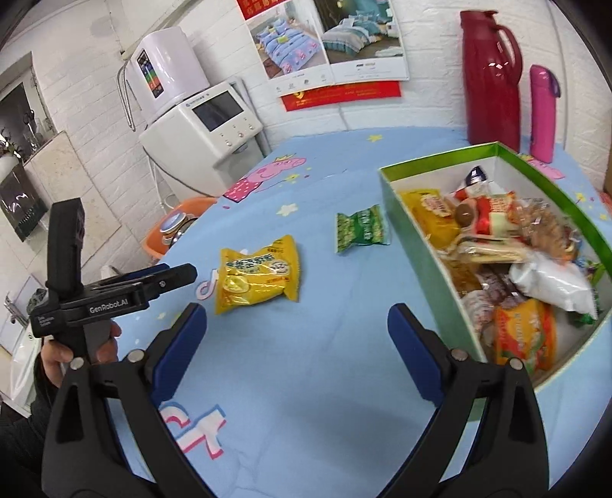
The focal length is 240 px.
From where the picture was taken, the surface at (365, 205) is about 13.4 inches away.
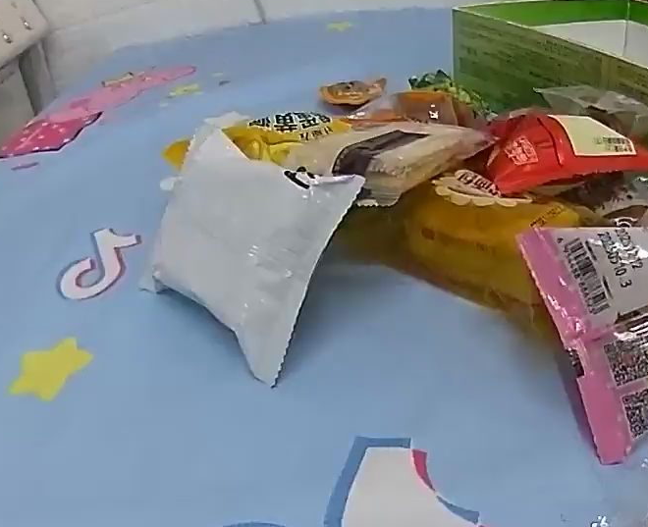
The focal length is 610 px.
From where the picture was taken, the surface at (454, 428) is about 7.4 inches away.
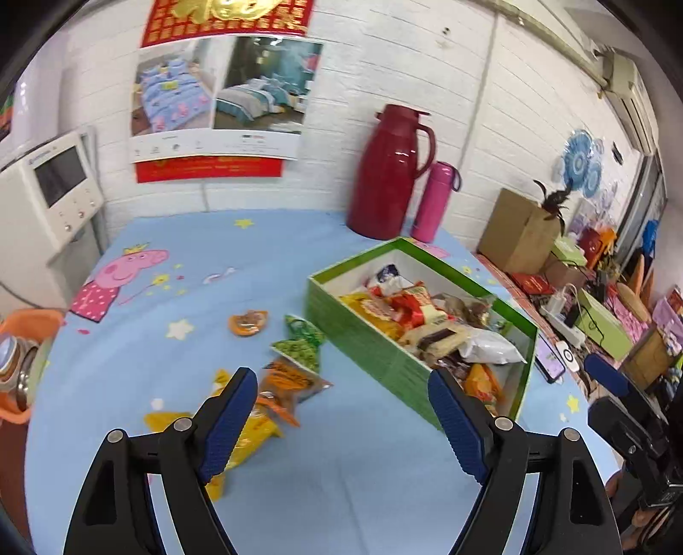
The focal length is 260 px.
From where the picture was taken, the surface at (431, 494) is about 7.8 inches away.
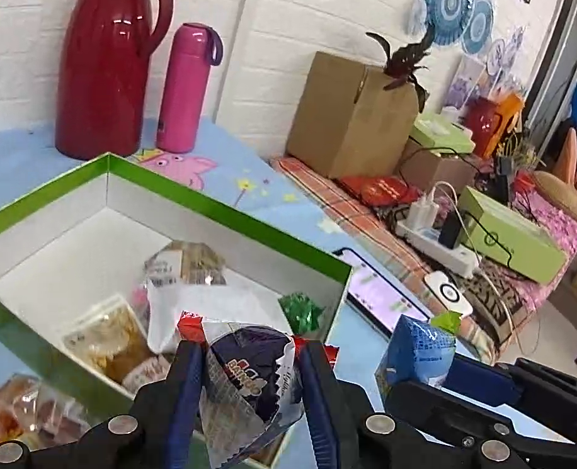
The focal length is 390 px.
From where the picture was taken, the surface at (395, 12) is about 33.4 inches away.
